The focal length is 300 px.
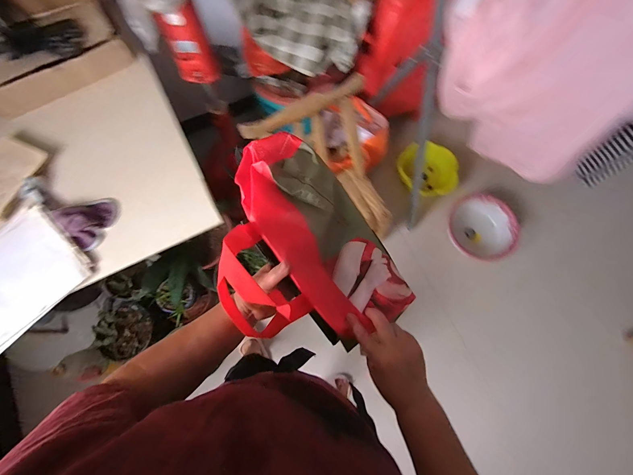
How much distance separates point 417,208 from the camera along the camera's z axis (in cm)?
134.7

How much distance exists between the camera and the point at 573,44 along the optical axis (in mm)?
376

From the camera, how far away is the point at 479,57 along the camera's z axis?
0.518 metres

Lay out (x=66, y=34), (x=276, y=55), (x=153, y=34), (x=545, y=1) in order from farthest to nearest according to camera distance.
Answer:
(x=276, y=55)
(x=66, y=34)
(x=153, y=34)
(x=545, y=1)

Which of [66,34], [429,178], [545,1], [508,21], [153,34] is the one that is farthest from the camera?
[429,178]

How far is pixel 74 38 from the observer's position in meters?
0.725

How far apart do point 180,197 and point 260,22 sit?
0.619 m

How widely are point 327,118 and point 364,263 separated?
85.2 cm

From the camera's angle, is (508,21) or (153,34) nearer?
(508,21)

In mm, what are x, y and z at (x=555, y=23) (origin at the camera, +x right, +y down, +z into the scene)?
(314, -281, 388)

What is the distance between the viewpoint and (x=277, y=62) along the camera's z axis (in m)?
0.960

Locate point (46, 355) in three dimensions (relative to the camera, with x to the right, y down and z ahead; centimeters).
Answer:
(-102.2, 44.6, 112.1)

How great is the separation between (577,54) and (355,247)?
378 millimetres

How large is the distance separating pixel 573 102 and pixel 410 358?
0.397m

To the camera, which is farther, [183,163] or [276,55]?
[276,55]

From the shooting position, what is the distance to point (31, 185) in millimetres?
695

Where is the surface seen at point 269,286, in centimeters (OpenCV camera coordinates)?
(-6.3, 6.6, 40.0)

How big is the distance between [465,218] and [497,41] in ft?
3.275

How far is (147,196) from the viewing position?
0.750 metres

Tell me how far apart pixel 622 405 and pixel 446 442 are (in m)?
1.650

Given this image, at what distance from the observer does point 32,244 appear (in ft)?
2.212

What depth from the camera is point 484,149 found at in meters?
0.566

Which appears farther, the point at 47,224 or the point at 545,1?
the point at 47,224
